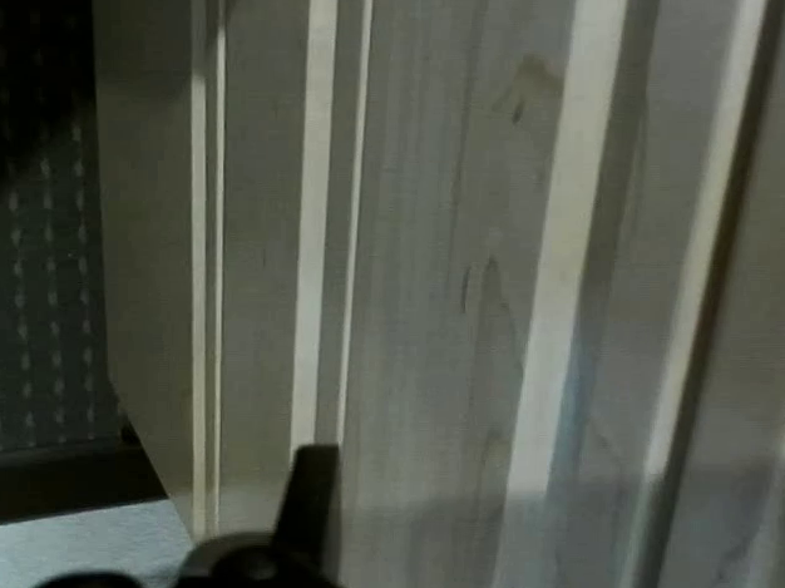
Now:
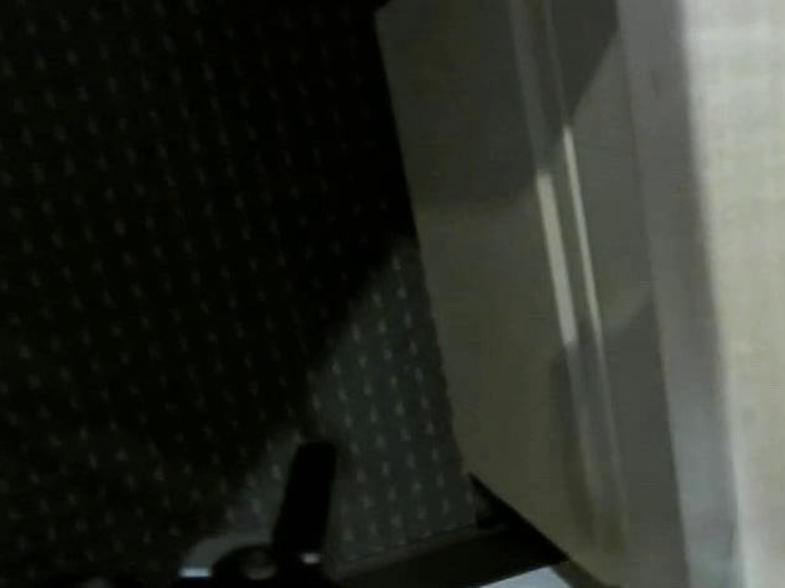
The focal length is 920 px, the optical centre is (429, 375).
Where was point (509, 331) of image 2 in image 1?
[156, 247]
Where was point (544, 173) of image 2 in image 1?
[199, 77]
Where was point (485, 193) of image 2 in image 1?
[152, 82]
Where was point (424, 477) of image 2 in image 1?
[71, 378]
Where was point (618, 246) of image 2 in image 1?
[246, 189]
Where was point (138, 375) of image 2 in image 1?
out of view
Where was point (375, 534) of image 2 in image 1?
out of view
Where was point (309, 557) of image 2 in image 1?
on the gripper
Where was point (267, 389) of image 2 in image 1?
out of view
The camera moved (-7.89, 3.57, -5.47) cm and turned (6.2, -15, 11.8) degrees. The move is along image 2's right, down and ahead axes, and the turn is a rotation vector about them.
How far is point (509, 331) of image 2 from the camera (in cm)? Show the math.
Match in image 1: (156, 247)
Lens distortion: small
Corrected for the turn = (156, 247) rotated by (-6.2, 15, -11.8) degrees = (395, 382)
Parallax in x = 395 − 509 = -114 px
Pixels from centre = 395 − 429 = -34 px
Depth = (focal length × move right − pixels from centre × move ahead) / parallax = (920 × (-7.89) − (-34) × (-5.47)) / (-114) = (-7258.8 − 185.98) / (-114) = -7444.78 / (-114) = 65.3 cm
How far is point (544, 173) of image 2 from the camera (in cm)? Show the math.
Match in image 1: (199, 77)
Lens distortion: small
Corrected for the turn = (199, 77) rotated by (-6.2, 15, -11.8) degrees = (403, 218)
Parallax in x = 403 − 544 = -141 px
Pixels from centre = 403 − 429 = -26 px
Depth = (focal length × move right − pixels from centre × move ahead) / parallax = (920 × (-7.89) − (-26) × (-5.47)) / (-141) = (-7258.8 − 142.22) / (-141) = -7401.02 / (-141) = 52.5 cm
